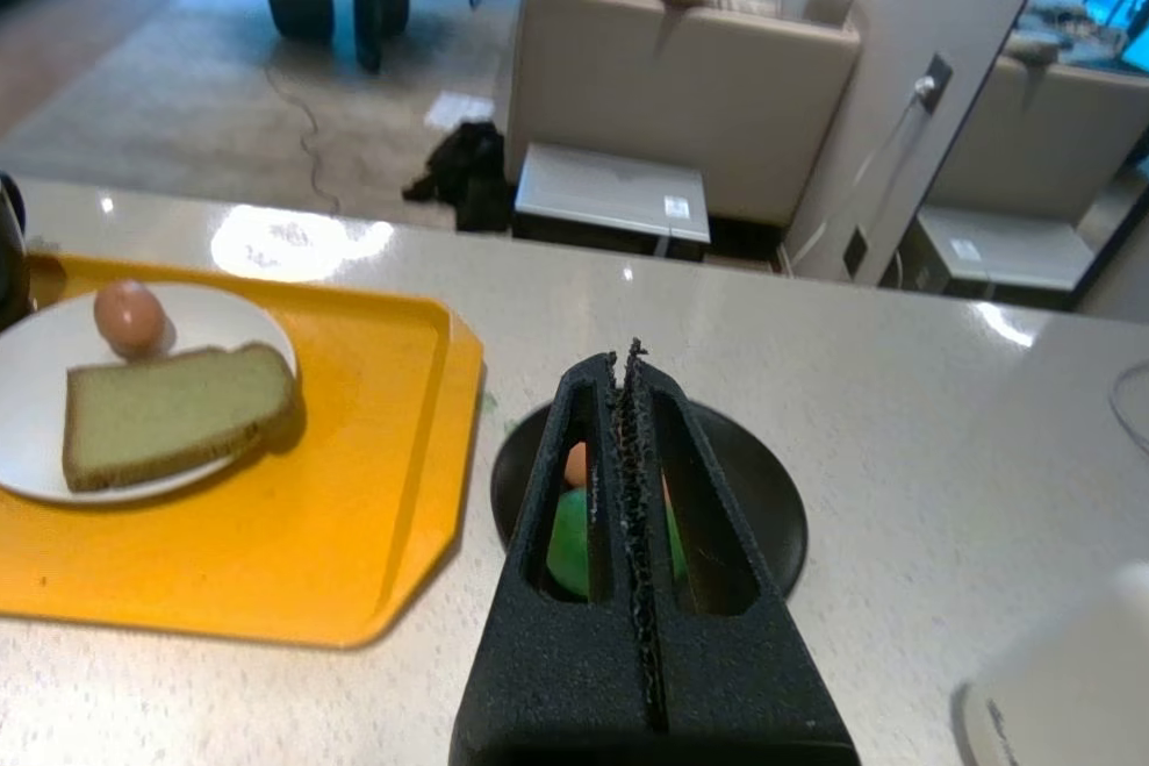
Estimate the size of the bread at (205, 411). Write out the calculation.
True span ≈ 13.1 cm
Edge pixels: (65, 432), (293, 398)
Span in pixels = √((293 − 65)² + (432 − 398)²) = 231 px
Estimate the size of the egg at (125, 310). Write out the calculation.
True span ≈ 5.2 cm
Edge pixels: (113, 284), (148, 355)
Span in pixels = √((148 − 113)² + (355 − 284)²) = 79 px
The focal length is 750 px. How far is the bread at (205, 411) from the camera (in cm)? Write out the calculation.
Distance from the camera = focal length × true span / span in pixels = 750 × 13.1 / 231 = 42.5 cm
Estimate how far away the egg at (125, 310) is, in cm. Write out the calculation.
Distance from the camera = focal length × true span / span in pixels = 750 × 5.2 / 79 = 49.4 cm
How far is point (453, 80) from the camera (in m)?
2.827
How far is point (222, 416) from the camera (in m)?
0.456
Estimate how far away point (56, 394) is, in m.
0.473
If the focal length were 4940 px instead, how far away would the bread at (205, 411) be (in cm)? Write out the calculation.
Distance from the camera = focal length × true span / span in pixels = 4940 × 13.1 / 231 = 280.1 cm
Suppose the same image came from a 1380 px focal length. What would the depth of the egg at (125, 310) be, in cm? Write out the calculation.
Distance from the camera = focal length × true span / span in pixels = 1380 × 5.2 / 79 = 90.8 cm
